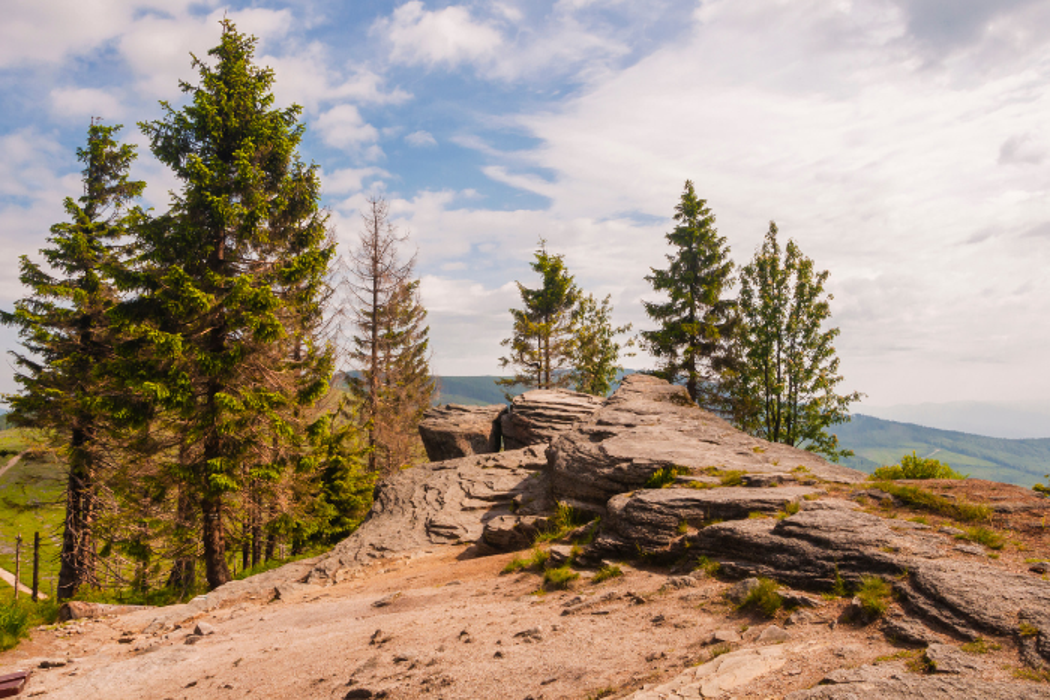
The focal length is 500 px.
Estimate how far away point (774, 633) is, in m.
5.277
